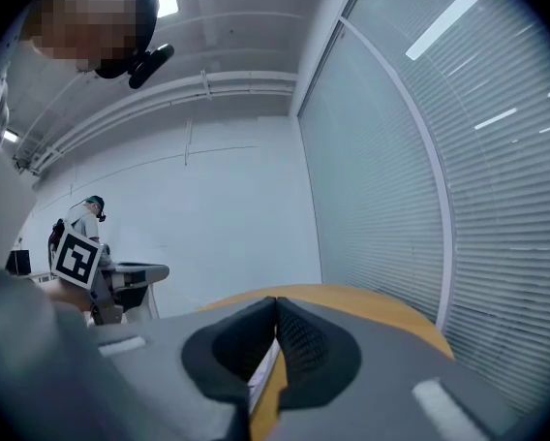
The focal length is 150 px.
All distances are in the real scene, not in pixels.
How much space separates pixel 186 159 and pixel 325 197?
1.715 m

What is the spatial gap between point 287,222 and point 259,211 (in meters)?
0.345

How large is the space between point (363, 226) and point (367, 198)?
0.167 m

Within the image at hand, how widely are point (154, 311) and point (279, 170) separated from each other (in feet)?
7.808

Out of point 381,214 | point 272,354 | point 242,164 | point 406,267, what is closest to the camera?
point 272,354

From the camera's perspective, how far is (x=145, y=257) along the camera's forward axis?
1413 mm

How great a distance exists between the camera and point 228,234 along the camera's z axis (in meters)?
1.583

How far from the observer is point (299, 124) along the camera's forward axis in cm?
158.0

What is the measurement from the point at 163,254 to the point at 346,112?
7.228ft

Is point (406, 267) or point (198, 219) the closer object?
point (406, 267)

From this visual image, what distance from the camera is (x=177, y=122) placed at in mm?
1670

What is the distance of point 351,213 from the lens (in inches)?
34.82

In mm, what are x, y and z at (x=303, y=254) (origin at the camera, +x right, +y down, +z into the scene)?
(331, 393, 1645)

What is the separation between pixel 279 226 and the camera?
1659 mm

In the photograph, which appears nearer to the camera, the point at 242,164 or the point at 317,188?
the point at 317,188

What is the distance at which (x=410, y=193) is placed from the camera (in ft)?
1.557

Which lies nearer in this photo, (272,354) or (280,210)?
(272,354)

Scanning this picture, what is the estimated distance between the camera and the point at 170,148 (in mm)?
1611

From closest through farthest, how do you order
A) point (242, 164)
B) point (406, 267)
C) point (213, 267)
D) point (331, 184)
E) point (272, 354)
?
1. point (272, 354)
2. point (406, 267)
3. point (331, 184)
4. point (213, 267)
5. point (242, 164)

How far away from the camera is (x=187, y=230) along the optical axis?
60.26 inches

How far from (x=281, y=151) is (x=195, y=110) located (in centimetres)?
146.1

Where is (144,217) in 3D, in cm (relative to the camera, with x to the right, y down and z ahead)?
(-161.5, -5.0, 146.4)

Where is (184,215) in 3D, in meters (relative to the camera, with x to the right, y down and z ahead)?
(-1.053, -0.062, 1.546)
